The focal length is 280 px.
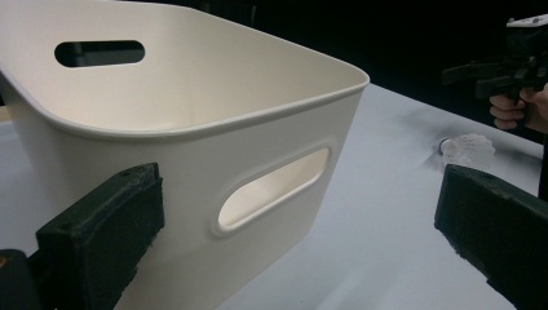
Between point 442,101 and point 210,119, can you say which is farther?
point 442,101

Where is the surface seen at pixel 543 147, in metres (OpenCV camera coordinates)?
(0.505, -0.014, 0.523)

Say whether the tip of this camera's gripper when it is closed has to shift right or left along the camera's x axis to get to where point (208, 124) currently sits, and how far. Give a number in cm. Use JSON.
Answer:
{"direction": "left", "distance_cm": 3.3}

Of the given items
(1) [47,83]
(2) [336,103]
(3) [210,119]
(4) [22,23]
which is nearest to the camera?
(2) [336,103]

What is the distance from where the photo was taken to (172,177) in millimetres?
101

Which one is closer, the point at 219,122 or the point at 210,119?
the point at 219,122

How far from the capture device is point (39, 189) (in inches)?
10.08

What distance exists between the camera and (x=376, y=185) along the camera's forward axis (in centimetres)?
34.3

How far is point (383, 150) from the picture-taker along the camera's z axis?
0.418m

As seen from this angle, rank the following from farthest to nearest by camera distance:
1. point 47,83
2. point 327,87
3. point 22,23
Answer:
point 47,83
point 22,23
point 327,87

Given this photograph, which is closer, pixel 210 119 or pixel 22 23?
pixel 22 23

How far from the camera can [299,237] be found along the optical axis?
242 mm

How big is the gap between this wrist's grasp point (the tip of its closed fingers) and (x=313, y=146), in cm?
5.0

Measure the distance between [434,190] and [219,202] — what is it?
322mm

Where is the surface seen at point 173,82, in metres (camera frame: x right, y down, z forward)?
(-0.122, -0.089, 0.341)

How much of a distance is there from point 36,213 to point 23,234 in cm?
2.2

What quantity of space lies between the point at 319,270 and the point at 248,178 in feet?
0.457

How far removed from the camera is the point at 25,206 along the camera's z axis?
0.239m

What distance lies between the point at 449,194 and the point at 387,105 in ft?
1.793

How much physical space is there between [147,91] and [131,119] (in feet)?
0.128

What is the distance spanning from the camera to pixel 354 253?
0.250m

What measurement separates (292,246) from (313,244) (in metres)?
0.021

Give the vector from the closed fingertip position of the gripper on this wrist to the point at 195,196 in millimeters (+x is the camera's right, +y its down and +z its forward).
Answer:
(-41, 10, 0)

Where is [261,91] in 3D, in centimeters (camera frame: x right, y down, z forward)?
(-1.2, -6.1, 26.7)

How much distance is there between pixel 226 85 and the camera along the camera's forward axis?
0.302 metres

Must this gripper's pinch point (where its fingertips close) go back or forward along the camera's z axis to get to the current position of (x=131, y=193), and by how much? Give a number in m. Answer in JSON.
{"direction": "back", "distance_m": 0.044}

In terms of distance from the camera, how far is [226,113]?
0.317 meters
